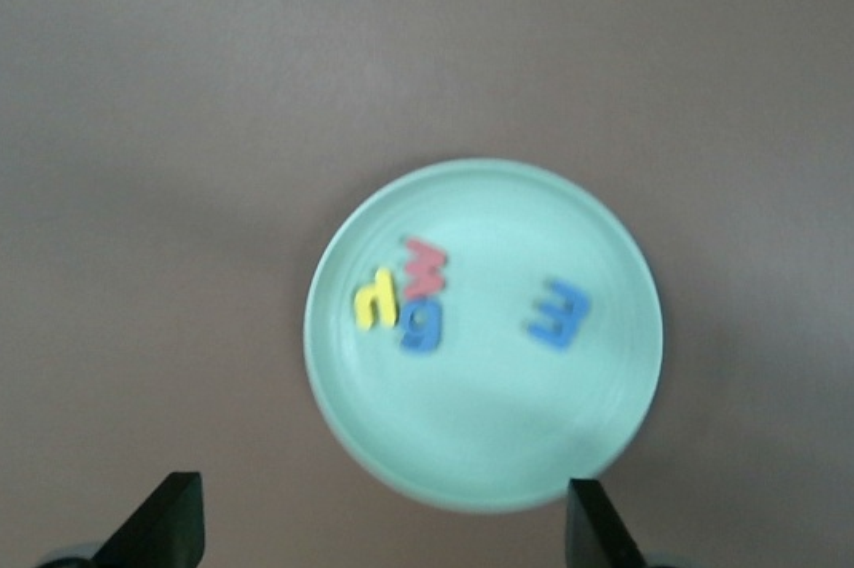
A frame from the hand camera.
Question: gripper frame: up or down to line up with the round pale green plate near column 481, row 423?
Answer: down

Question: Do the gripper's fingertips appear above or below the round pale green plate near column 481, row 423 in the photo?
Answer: below

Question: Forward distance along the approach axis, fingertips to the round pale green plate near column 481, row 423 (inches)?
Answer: about 8.2 in

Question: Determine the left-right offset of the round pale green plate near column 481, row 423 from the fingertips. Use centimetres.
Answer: 4.4 cm to the right

